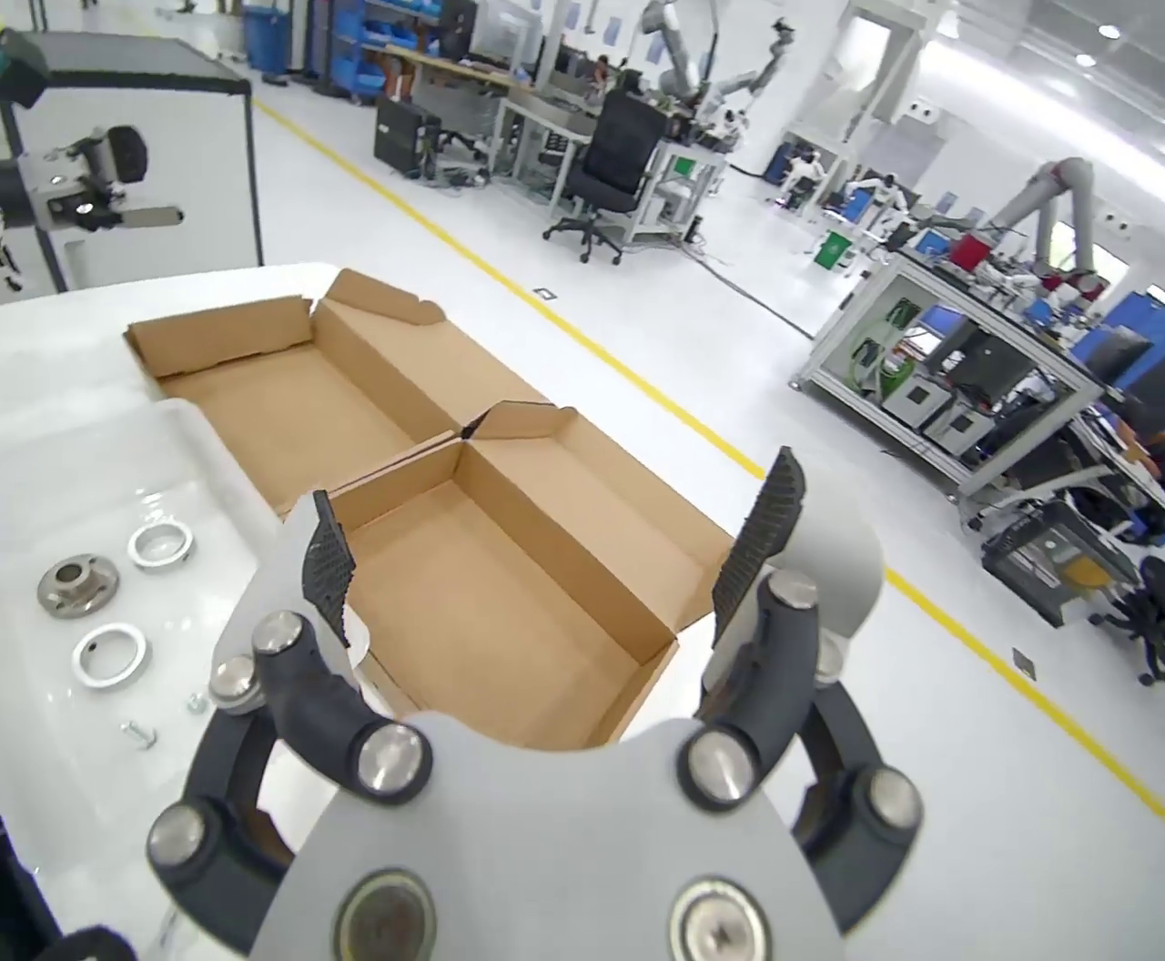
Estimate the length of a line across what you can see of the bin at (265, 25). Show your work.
Physical size ≈ 37.0 cm
Edges: (244, 40), (288, 40)
Apparent size = 288 − 244 = 44 px
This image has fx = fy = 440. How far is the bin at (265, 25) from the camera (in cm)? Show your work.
Distance from the camera = focal length × physical size / apparent size = 440 × 37.0 / 44 = 370.0 cm
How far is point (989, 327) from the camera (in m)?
2.213
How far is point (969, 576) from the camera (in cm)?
206.1
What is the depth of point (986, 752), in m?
1.372
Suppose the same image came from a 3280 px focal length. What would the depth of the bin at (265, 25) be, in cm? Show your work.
Distance from the camera = focal length × physical size / apparent size = 3280 × 37.0 / 44 = 2758.2 cm
